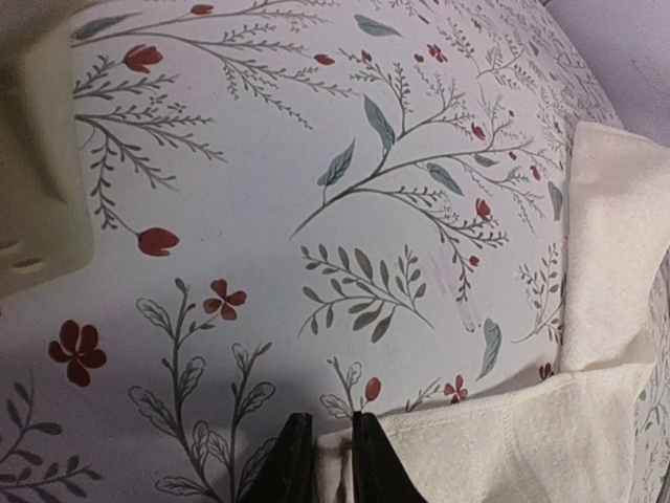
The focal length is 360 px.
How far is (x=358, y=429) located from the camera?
0.265 ft

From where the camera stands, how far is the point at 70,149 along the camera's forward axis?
0.087 metres

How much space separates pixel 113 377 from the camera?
0.079 m

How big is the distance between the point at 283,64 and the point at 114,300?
11.3 cm

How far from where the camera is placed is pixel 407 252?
13.4 cm

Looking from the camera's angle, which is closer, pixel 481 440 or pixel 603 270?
pixel 481 440

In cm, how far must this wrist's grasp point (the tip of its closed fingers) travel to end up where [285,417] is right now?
1.4

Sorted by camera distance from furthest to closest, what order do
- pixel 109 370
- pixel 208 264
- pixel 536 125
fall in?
pixel 536 125
pixel 208 264
pixel 109 370

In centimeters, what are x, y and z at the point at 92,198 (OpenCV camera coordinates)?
(-7.1, -1.4, 9.0)

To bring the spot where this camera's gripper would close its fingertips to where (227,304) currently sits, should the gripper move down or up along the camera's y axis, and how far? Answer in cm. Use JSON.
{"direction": "up", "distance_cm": 3.5}

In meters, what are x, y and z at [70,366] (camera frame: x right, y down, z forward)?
(-0.070, 0.032, 0.074)

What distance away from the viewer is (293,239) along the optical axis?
0.115 m

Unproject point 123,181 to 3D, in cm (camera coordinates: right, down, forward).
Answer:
(-6.4, -2.0, 9.5)

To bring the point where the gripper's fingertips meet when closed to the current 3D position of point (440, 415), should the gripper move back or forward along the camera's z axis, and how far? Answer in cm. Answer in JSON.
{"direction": "forward", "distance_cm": 2.1}

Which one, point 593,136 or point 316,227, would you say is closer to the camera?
point 316,227

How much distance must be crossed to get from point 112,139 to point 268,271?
2.66 inches

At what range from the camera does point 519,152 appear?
203 mm

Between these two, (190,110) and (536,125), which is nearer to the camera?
(190,110)

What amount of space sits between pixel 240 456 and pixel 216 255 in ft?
0.195

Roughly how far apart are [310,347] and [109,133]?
0.095 meters

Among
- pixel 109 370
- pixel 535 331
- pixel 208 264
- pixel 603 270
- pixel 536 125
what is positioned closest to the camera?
pixel 109 370

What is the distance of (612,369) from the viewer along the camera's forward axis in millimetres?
161

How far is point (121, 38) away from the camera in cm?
10.8

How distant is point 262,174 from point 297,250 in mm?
29

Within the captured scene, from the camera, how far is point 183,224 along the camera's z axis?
10.1cm

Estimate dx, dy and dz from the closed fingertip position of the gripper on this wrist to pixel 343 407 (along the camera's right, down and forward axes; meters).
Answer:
(0.004, -0.001, 0.011)

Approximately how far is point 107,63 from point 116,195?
0.057 meters
